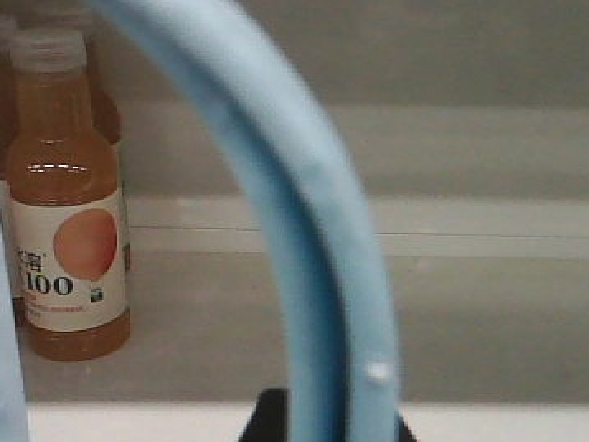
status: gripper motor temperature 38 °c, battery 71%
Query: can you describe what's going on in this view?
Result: a few bottles of orange-pink drink are standing on a pale shelf at the left, and the front one has a cream label with a round peach-coloured fruit on it. a curved light blue piece, probably part of the gripper, cuts across the middle of the view. the rest of the shelf looks empty.
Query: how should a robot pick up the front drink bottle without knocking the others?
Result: grip it gently around the body and lift straight up
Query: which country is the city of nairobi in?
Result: kenya
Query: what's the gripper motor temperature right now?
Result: the gripper motor is at 38 °c.
Query: What's the distance to the point at [327, 373] from the camera position? (in millimetres)
Result: 85 millimetres
